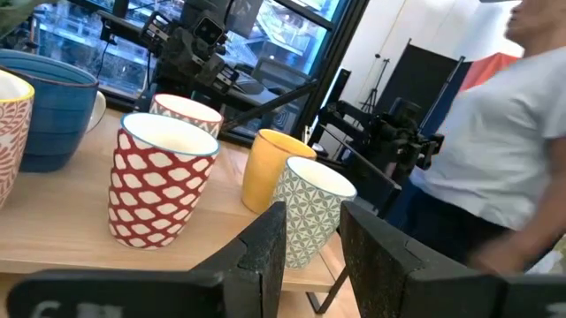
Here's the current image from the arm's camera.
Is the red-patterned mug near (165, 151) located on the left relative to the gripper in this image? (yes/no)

Yes

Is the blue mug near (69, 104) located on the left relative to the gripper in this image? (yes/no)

Yes

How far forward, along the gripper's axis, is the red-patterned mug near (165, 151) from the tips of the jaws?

Around 10.6cm

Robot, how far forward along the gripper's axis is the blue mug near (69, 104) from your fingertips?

Around 17.9cm

